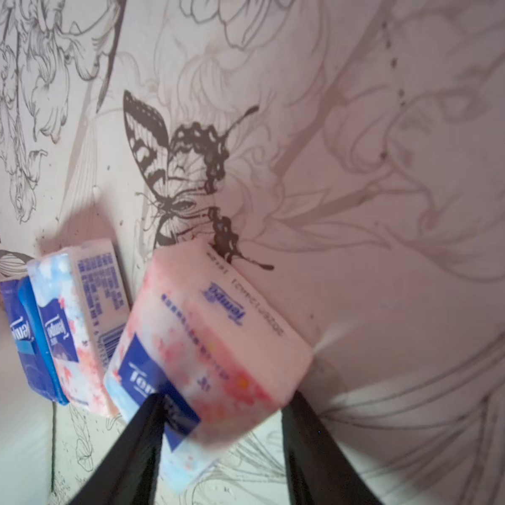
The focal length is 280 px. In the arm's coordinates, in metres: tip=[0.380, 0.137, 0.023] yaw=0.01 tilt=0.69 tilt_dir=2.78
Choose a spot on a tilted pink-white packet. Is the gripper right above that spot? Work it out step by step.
Tilted pink-white packet: at (210, 333)
Where the gripper would land: (225, 409)
Offset right in the picture ≈ 0.002 m
Offset up in the picture ≈ 0.032 m
Picture right, in the arm's axes = (cos(yaw), sin(yaw)) = (cos(0.01), sin(0.01)) = (1.000, 0.010)
Picture up, in the arm's axes = (-sin(yaw), cos(yaw)) = (-0.010, 1.000)
Move = offset right × picture right + offset up × picture up = 0.002 × (1.000, 0.010) + 0.032 × (-0.010, 1.000) = (0.002, 0.032) m
New position = tip + move = (0.380, 0.137) + (0.002, 0.032) = (0.382, 0.169) m
Distance to move = √(0.002² + 0.032²) = 0.032 m
Lined up (within 0.02 m)? 0.032 ≥ 0.02, so no
